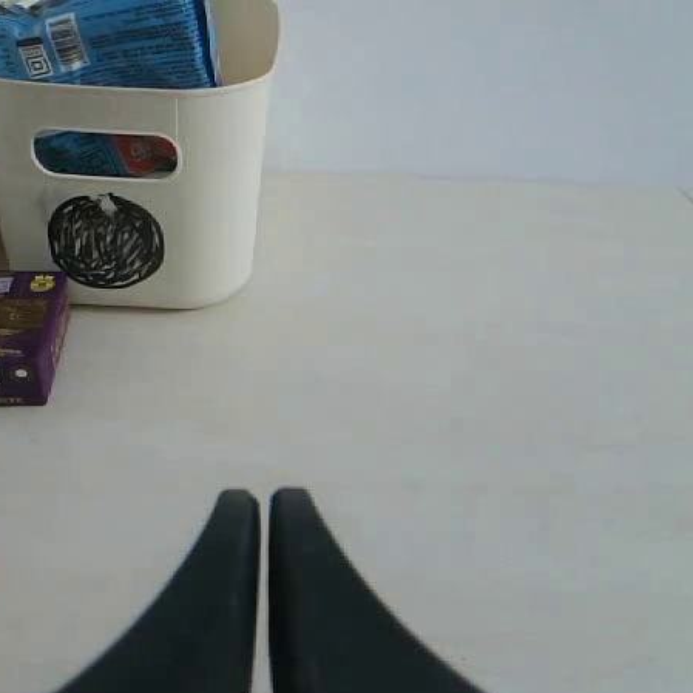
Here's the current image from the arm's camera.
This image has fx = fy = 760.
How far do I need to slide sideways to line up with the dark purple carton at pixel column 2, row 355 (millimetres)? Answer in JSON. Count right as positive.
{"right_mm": -134}
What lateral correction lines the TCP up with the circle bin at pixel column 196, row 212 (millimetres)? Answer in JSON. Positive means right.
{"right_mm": -40}
